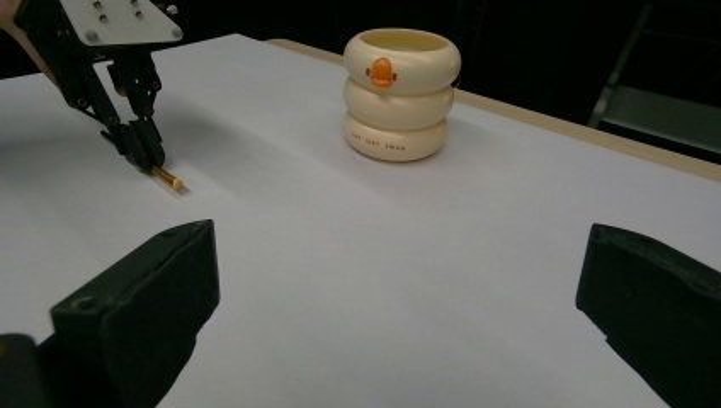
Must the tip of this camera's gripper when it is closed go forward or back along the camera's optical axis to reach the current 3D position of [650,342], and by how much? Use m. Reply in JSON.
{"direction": "back", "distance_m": 0.042}

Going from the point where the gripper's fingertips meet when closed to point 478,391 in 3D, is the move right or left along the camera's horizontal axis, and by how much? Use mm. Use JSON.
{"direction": "right", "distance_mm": 49}

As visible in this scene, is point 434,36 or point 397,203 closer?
point 397,203

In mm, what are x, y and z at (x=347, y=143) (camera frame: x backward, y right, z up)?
(-373, -12, 61)

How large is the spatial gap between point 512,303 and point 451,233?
66 mm

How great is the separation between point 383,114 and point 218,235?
0.537ft

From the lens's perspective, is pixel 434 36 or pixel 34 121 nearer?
pixel 434 36

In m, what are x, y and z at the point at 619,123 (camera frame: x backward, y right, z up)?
(-1.494, 1.058, 0.329)

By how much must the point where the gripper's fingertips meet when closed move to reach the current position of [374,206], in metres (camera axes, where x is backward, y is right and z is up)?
(-0.181, 0.003, 0.004)

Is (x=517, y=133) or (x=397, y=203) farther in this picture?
(x=517, y=133)

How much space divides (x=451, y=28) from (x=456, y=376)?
6.120ft

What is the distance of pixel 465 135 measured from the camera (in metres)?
0.395

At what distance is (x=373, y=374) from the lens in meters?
0.186

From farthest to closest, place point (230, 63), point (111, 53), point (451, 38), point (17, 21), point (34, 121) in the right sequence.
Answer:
1. point (451, 38)
2. point (230, 63)
3. point (34, 121)
4. point (111, 53)
5. point (17, 21)

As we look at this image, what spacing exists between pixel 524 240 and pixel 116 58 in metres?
0.337

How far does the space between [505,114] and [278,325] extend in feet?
1.343

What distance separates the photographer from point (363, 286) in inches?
9.09

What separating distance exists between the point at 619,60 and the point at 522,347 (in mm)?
1589

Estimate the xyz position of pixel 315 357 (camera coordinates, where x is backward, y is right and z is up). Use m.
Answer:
(-0.193, -0.023, -0.080)

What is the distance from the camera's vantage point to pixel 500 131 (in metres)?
0.402

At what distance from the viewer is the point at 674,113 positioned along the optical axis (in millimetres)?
1372

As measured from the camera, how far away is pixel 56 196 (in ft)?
0.963

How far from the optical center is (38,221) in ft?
0.884

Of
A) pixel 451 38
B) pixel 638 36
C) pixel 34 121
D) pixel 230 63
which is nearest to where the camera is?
pixel 34 121

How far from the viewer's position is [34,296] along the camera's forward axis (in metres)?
0.218

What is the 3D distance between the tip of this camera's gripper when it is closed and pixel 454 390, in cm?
11.6

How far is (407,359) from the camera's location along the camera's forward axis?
19.3 cm
